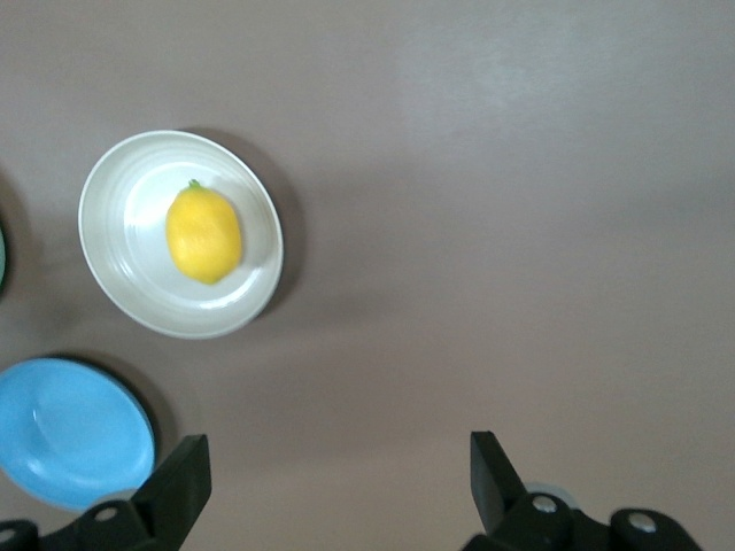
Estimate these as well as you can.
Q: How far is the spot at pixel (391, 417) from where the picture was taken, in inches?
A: 19 in
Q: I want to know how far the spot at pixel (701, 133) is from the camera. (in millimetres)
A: 375 mm
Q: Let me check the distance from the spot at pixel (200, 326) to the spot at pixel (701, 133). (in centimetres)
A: 49 cm
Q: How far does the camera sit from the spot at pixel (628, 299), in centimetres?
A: 42 cm
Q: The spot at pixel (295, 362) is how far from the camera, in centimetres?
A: 47 cm
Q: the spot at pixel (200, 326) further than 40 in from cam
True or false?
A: false
